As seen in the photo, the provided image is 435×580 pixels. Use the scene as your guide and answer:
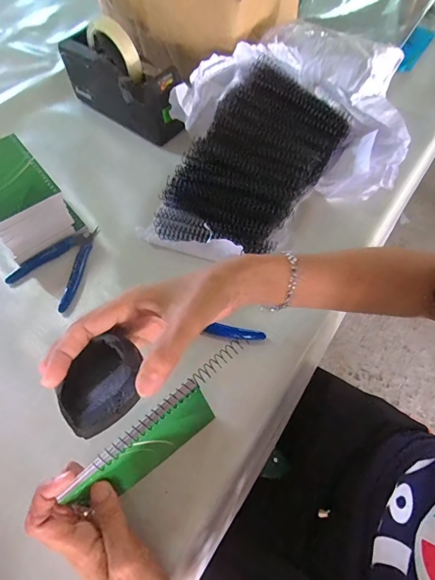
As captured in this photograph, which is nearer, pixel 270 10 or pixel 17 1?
pixel 270 10

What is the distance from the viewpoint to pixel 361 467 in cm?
45.0

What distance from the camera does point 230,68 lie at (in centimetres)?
51.6

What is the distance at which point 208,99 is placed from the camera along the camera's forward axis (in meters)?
0.516

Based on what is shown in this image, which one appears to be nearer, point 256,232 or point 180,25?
point 256,232

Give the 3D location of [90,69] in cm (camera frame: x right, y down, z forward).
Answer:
(-18.5, -32.0, 52.8)

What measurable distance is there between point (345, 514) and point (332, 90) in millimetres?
517

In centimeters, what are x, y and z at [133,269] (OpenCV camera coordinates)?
(-10.3, -2.6, 44.8)

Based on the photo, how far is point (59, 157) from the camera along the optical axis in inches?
21.18

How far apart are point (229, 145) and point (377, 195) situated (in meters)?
0.202

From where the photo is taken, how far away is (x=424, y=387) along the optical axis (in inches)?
44.72

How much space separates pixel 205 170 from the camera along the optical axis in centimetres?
47.7

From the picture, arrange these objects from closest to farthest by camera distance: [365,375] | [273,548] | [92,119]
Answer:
1. [273,548]
2. [92,119]
3. [365,375]

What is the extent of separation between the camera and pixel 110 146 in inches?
21.50

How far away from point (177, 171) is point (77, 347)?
313mm

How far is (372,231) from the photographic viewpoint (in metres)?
0.474

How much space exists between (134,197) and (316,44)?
0.329 meters

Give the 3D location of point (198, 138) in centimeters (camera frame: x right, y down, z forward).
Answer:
(-2.6, -20.5, 49.4)

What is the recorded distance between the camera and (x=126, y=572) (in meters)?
0.251

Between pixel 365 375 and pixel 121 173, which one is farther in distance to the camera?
pixel 365 375

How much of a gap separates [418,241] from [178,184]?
120.2 cm

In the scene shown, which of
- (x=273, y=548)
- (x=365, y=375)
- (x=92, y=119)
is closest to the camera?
(x=273, y=548)

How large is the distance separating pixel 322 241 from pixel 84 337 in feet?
1.059
